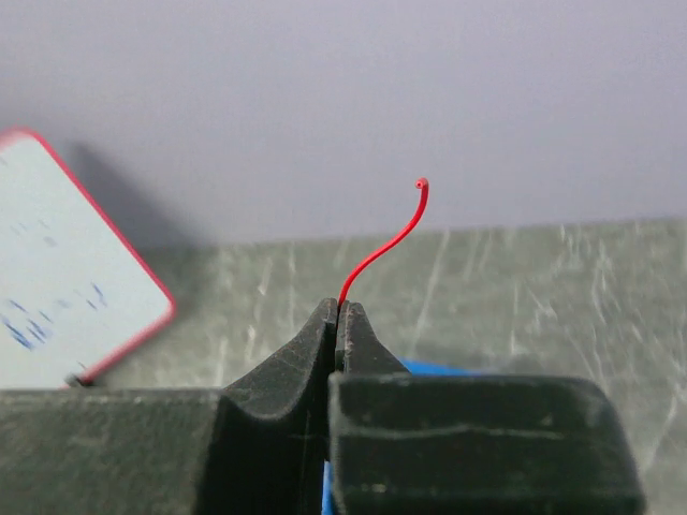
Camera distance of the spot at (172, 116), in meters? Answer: 0.589
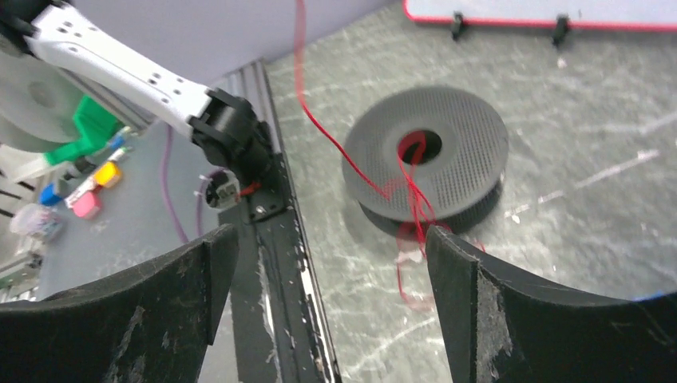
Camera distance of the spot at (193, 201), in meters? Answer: 0.589
